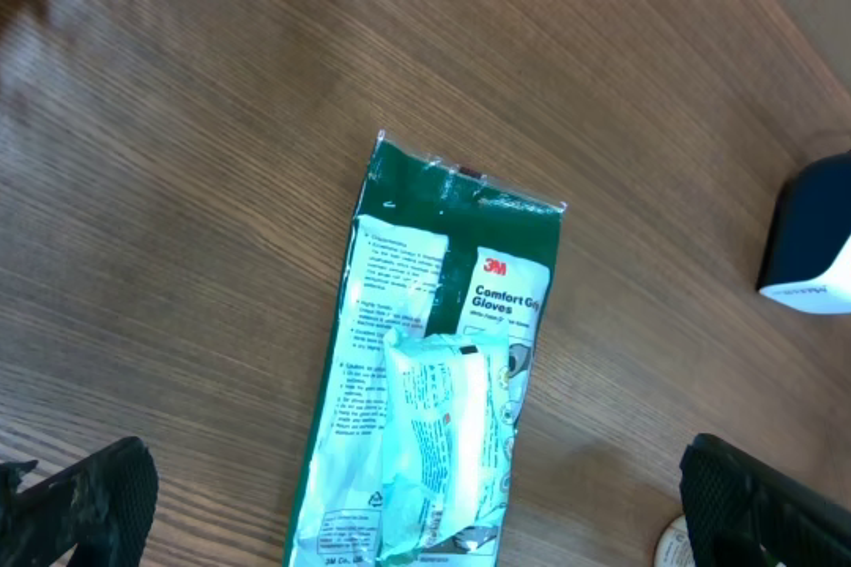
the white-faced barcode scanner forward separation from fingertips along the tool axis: 26.4 cm
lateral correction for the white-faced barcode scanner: right by 30.0 cm
